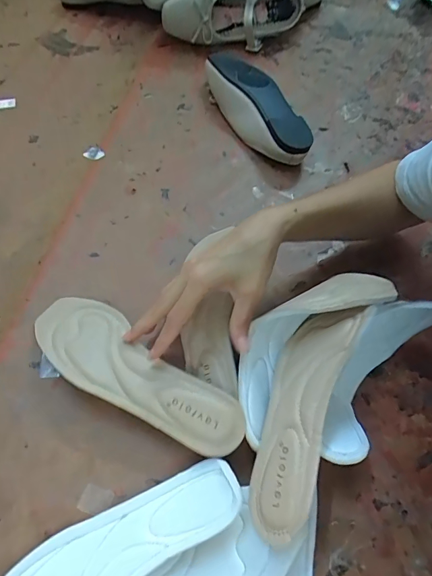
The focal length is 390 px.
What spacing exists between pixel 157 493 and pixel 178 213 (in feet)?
1.061

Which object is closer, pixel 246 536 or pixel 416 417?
pixel 246 536

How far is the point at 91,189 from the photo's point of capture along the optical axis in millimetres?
518

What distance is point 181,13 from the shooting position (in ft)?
2.075

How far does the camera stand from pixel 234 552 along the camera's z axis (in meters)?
0.314

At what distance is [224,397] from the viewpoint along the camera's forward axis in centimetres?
34.3

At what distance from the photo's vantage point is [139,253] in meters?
0.471

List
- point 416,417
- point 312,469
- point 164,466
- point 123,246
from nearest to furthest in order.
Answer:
point 312,469
point 164,466
point 416,417
point 123,246

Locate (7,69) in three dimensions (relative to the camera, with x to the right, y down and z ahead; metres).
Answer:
(-0.362, -0.379, 0.676)

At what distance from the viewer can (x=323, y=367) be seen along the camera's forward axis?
34.1 cm

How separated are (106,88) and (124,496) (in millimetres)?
598

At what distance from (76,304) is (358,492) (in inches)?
12.86

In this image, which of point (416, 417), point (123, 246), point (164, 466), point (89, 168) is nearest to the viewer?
point (164, 466)

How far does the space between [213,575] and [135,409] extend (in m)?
0.143

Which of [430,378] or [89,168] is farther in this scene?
[89,168]

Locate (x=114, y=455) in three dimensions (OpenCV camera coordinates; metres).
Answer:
(-0.092, 0.152, 0.355)

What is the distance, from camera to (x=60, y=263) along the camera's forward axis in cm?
45.7

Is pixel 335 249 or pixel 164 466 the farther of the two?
pixel 335 249

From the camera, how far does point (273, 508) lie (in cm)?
29.9

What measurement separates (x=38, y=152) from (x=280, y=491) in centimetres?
55.2

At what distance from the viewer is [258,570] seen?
30.3 centimetres

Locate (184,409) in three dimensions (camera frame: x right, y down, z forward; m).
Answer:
(-0.027, 0.107, 0.342)

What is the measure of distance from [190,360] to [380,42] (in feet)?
2.384
